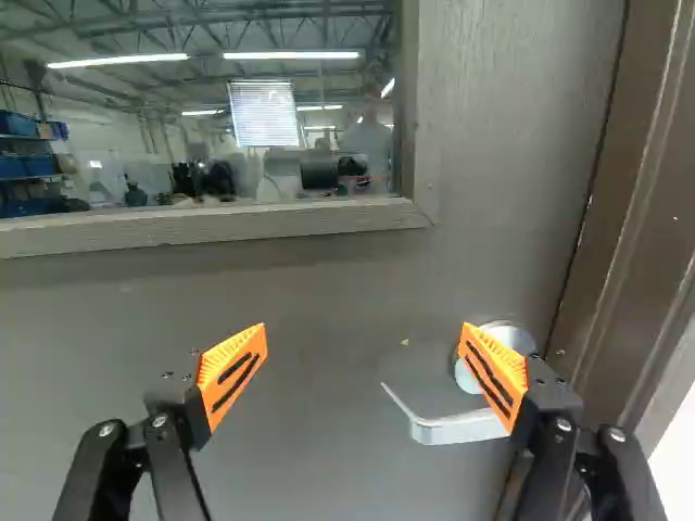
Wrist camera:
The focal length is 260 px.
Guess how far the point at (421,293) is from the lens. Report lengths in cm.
around 25.7 cm

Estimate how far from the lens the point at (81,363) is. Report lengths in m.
around 0.248 m

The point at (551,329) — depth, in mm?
around 286 mm

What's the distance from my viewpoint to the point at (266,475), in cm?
around 31.8 cm

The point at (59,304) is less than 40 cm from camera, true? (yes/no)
yes

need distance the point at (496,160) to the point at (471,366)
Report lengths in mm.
around 172 mm

